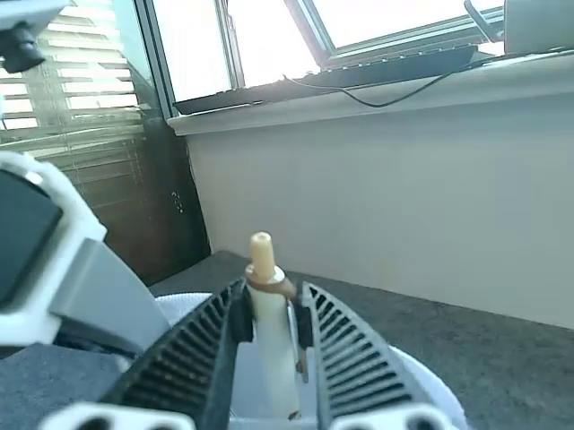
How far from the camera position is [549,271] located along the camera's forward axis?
417 mm

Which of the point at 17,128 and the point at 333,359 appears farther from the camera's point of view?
the point at 17,128

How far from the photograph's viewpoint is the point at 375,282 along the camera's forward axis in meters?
0.569

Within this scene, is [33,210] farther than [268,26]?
No

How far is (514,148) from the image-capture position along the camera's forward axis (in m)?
0.397

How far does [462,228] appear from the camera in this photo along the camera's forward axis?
460mm

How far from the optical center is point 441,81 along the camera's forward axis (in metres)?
0.388

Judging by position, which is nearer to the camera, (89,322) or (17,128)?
(89,322)

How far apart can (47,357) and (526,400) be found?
53.7 cm

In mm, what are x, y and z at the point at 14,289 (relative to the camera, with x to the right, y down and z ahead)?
(-69, 18, 98)

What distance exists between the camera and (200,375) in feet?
0.289

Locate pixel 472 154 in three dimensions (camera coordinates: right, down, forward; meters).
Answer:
(0.182, -0.064, 0.424)

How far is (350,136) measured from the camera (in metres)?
0.513

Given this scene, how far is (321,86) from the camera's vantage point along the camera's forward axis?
473 millimetres

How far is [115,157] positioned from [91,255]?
644mm

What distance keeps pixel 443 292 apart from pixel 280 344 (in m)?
0.422

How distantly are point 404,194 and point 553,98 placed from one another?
184 millimetres
